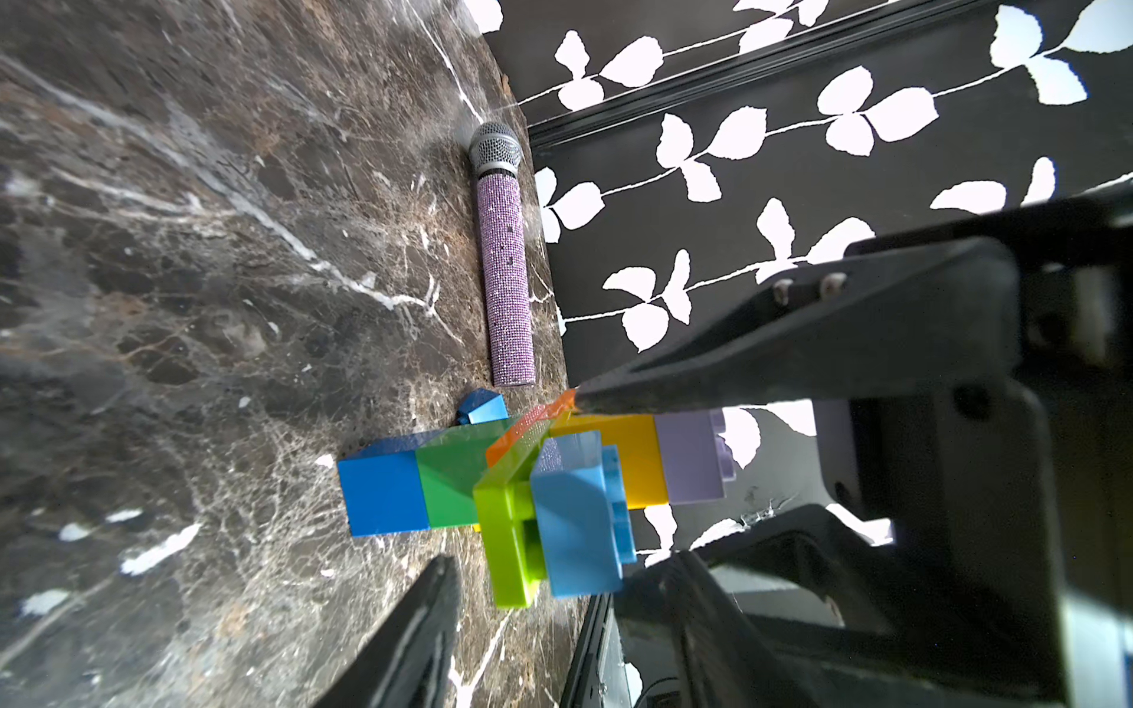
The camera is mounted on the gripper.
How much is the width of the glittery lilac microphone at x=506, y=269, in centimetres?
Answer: 3.9 cm.
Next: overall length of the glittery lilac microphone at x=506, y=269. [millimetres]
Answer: 230 mm.
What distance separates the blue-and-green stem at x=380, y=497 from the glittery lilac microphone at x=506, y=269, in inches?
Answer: 8.8 in.
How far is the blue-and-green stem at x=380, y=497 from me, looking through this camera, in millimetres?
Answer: 168 mm.
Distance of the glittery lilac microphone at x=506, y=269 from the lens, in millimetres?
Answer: 351 mm.
